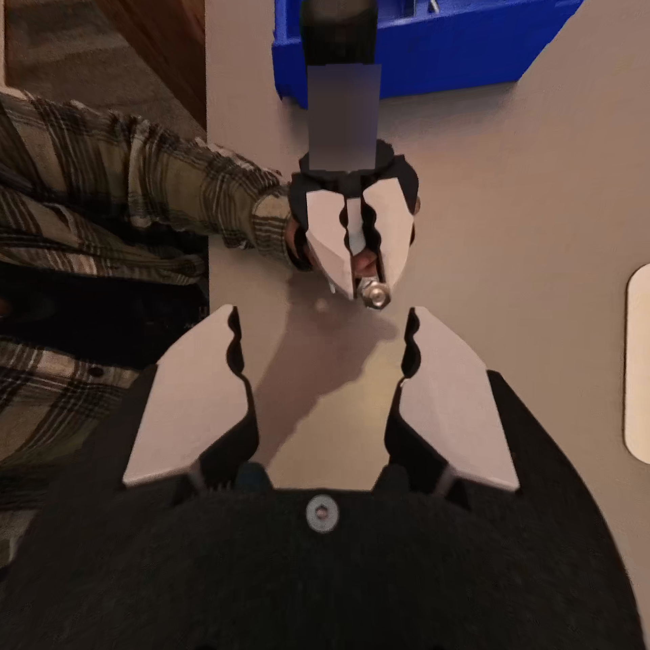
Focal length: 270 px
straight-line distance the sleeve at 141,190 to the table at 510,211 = 0.442 m
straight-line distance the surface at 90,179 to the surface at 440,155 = 0.407 m
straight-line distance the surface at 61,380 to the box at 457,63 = 0.516 m
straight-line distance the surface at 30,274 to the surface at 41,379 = 0.100 m
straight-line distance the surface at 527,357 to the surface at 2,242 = 0.550 m
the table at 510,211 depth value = 0.328 m
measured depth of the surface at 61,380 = 0.261 m
